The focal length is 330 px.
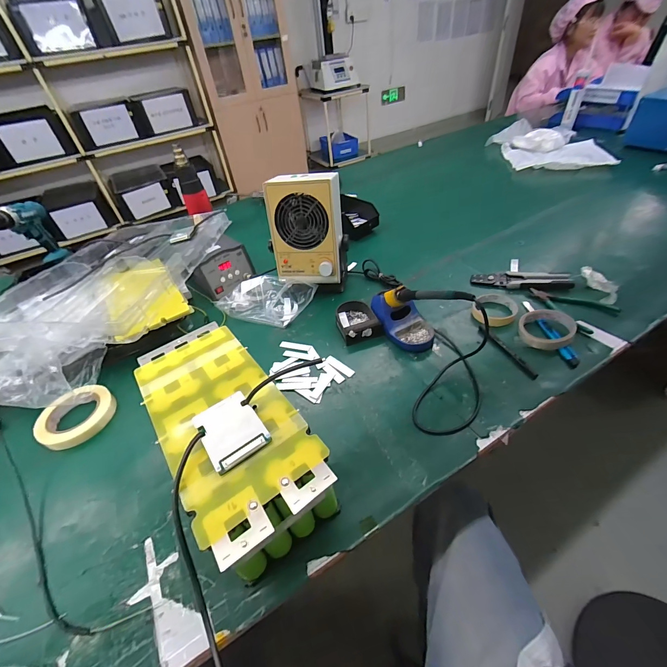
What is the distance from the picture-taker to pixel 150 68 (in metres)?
2.11

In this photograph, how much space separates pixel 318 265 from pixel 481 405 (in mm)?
415

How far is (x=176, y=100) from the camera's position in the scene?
2234mm

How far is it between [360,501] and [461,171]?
4.795ft

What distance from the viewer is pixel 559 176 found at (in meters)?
1.08

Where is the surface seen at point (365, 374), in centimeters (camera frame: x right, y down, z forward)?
(5.6, 7.3, 58.1)

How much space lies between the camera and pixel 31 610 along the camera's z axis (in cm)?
37.5

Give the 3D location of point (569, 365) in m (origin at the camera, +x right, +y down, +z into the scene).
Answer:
(0.392, 0.054, 0.545)

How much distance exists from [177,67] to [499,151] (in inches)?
85.05

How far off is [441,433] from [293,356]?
0.30 metres

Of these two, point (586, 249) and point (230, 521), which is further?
point (586, 249)

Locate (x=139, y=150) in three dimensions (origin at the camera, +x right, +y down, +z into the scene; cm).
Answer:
(-136.6, -128.6, 230.8)

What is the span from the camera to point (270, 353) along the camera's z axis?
64.7 cm

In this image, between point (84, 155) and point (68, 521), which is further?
point (84, 155)

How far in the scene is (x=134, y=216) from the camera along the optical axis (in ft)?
7.79

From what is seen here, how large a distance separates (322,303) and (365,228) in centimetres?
30.4

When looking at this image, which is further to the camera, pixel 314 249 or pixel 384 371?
pixel 314 249

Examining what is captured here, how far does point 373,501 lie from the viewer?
1.391 ft

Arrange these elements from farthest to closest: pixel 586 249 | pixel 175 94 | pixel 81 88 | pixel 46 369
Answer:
pixel 175 94
pixel 81 88
pixel 586 249
pixel 46 369

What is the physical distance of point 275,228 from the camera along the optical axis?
0.68 metres

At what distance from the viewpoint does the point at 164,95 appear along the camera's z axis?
219.0 centimetres

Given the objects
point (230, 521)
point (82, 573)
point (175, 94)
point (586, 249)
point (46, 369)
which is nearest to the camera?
point (230, 521)

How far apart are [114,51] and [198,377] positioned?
2.60 metres
